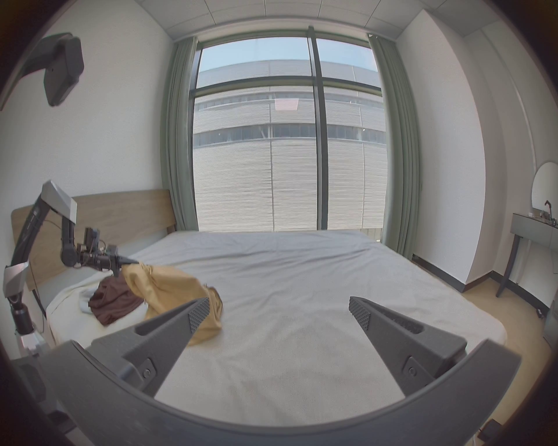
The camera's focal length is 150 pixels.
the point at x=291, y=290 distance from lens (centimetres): 58
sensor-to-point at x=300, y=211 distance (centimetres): 161
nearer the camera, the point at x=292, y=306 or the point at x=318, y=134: point at x=292, y=306
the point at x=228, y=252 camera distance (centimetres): 96
